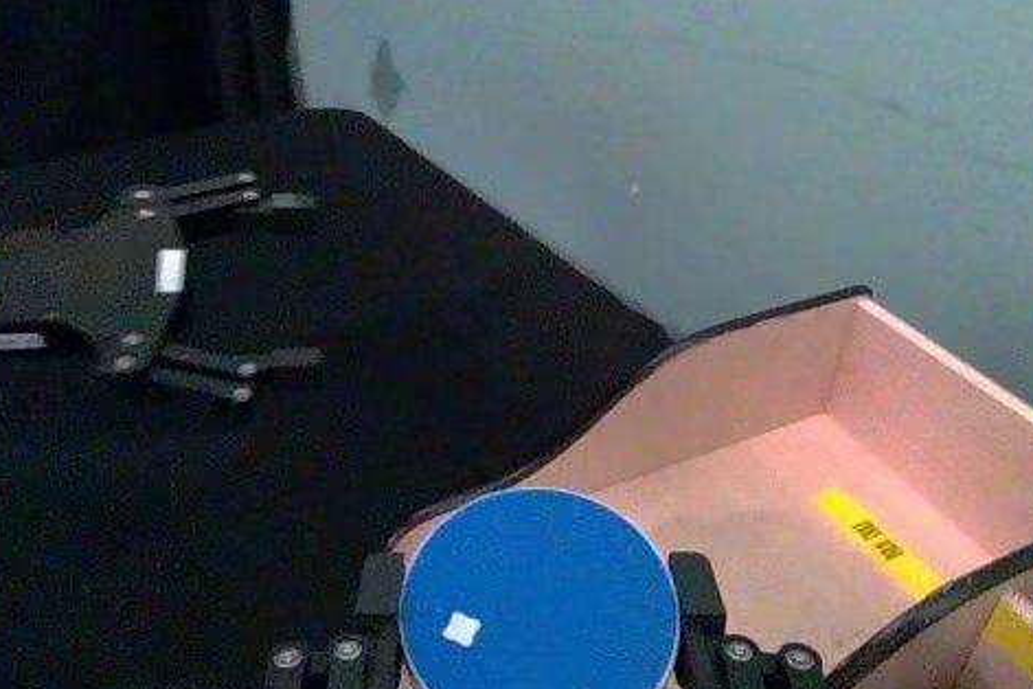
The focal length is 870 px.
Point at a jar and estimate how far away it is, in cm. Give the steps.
Pixel: (540, 615)
Opposite edges: (400, 619), (678, 619)
Apparent size = 678 - 400 = 278 px
Real size: about 4.6 cm
Distance = focal length * real size / apparent size = 870 * 4.6 / 278 = 14.4 cm
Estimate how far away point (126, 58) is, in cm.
88.6
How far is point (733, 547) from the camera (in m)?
0.284
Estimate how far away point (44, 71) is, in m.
0.861
